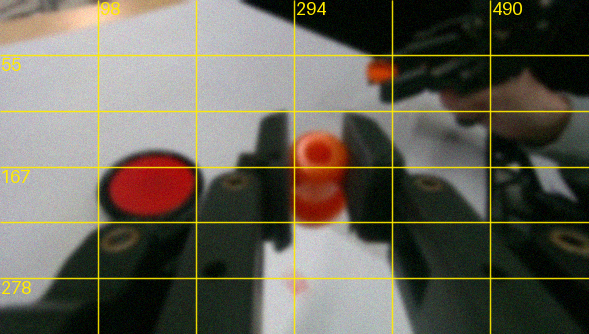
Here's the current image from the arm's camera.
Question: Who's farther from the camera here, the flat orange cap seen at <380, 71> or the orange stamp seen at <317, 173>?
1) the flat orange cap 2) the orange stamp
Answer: 1) the flat orange cap

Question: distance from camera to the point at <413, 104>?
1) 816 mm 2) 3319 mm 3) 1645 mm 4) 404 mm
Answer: 4) 404 mm

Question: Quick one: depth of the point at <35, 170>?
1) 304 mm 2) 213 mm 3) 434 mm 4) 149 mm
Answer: 2) 213 mm

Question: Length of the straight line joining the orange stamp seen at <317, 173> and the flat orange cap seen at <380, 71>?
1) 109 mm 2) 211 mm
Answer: 2) 211 mm

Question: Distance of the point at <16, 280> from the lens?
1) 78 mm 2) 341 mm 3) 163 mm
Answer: 3) 163 mm

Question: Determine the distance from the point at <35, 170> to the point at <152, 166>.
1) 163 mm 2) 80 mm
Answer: 2) 80 mm

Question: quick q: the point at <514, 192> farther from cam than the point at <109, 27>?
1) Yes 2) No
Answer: 1) Yes

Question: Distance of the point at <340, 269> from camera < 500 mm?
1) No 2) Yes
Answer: 2) Yes

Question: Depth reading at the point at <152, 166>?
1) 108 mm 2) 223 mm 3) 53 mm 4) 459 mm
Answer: 2) 223 mm

